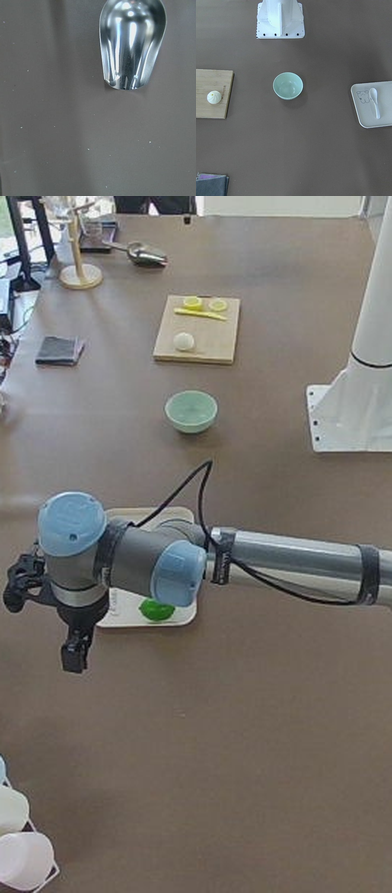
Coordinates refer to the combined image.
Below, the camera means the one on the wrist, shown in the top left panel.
**What's the range from the camera to the surface at (132, 173) in millimetres? No need to be exact. Say it as you would aloud.**
Three hundred seventeen millimetres.

**How far back from the lens is the brown table seen at (87, 143) in millimetres? No need to be exact. Say it as you would aloud.**
Three hundred seventeen millimetres.

**distance from camera to the surface at (72, 87) in millimetres? No need to be exact. Say it as you would aloud.**
Three hundred seventeen millimetres.

**Estimate, in the real 3D scene, the distance from the surface at (137, 76) to the brown table seen at (87, 143). [millimetres] No need to be exact. Say it as you would aloud.**
One hundred thirty-eight millimetres.

**distance from the surface at (132, 173) to the surface at (72, 87) in millimetres? No need to be exact. Say it as you would aloud.**
One hundred seventy-five millimetres.

**The surface at (187, 143) — depth in millimetres? No need to be exact. Say it as you would aloud.**
Three hundred seventeen millimetres.

**Report the depth value at the surface at (68, 167). [millimetres] No need to be exact. Say it as you would aloud.**
Three hundred seventeen millimetres.

**How far is the surface at (187, 143) from the surface at (166, 50) in millimetres? No need to be exact. Say it as you would aloud.**
One hundred sixty millimetres.

